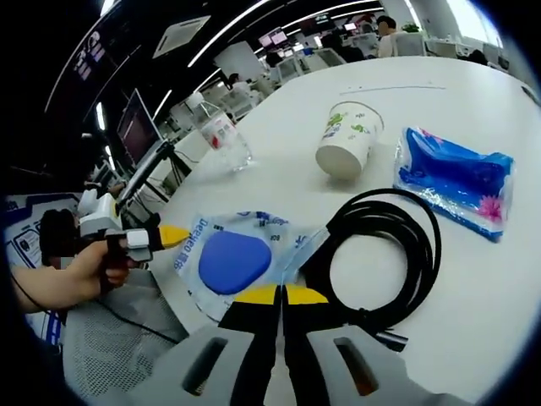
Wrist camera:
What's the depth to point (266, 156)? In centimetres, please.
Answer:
33.5cm
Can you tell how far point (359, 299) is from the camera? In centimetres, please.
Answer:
11.0cm
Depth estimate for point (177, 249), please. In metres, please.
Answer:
0.285m
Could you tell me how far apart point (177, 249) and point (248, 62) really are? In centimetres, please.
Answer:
588.4cm
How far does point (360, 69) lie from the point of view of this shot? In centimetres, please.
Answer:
50.6cm
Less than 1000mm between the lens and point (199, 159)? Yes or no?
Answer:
No
